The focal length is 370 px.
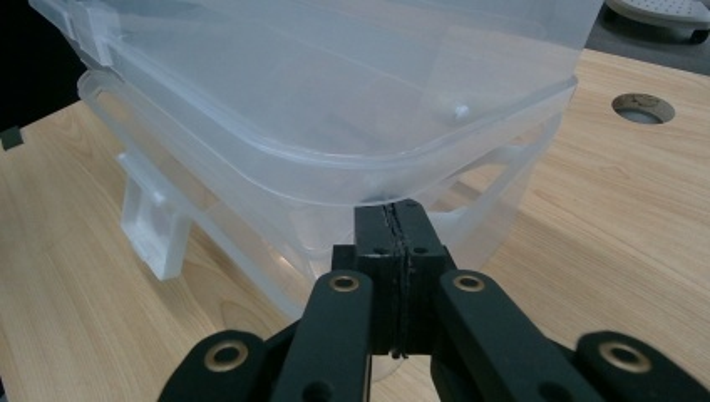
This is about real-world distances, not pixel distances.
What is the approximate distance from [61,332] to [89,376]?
0.156 ft

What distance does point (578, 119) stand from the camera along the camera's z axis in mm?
341

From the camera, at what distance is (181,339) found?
24.1 cm

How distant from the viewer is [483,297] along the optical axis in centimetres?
6.9

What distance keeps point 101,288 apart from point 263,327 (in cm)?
14.0

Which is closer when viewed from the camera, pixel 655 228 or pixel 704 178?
pixel 655 228

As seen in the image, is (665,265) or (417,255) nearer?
(417,255)

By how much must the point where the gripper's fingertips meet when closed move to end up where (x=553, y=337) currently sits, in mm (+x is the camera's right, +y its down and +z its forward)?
(110, 75, 103)

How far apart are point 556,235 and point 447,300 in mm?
231

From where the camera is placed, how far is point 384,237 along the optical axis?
9.1cm

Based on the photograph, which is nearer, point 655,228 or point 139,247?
point 139,247

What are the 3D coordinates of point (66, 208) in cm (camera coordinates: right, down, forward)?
(-27.4, 0.8, 34.3)

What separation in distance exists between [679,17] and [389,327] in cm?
193.6

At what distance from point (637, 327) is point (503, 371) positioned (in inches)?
8.86

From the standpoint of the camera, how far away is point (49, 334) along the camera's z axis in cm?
25.5

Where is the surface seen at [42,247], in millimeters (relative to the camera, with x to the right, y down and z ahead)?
(-270, 40, 313)

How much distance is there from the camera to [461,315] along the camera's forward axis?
0.06m

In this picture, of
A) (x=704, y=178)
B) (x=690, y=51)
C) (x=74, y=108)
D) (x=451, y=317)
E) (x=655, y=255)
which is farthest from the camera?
(x=690, y=51)

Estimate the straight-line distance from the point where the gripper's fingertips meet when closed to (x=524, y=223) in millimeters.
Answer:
198

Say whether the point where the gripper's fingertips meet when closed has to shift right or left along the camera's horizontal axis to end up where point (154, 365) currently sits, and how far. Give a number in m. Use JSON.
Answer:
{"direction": "left", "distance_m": 0.137}

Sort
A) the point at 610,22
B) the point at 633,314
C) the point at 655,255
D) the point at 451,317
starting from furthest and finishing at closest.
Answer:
the point at 610,22 → the point at 655,255 → the point at 633,314 → the point at 451,317

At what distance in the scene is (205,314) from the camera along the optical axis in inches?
9.91

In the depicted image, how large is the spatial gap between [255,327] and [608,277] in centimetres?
23.5

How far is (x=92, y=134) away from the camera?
42.5cm

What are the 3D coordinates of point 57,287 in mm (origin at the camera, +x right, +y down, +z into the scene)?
(-232, 68, 282)

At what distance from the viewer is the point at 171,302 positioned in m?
0.26

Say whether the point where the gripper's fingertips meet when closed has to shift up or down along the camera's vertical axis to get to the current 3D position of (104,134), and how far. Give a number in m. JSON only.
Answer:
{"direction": "up", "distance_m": 0.083}
